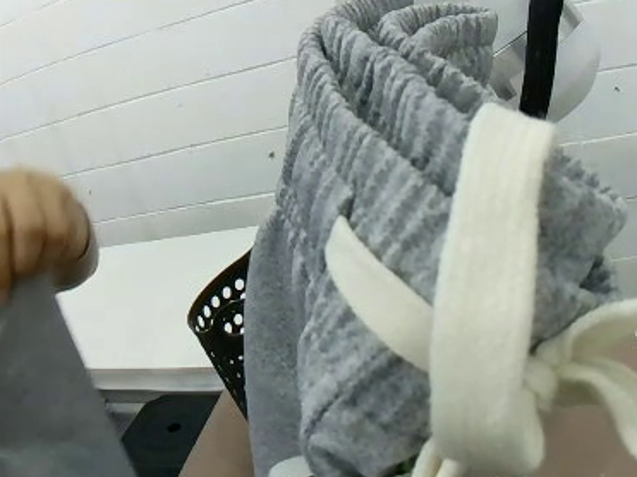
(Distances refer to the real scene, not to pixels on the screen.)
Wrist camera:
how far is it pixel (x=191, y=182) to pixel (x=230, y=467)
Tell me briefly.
Around 1.30 meters.
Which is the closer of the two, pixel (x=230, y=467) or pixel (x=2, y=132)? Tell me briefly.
Pixel (x=230, y=467), by the look of it.
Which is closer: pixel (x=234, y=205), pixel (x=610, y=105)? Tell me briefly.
Pixel (x=610, y=105), it seems.
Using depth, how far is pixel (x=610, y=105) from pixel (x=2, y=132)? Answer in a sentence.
My estimate is 1.98 meters.
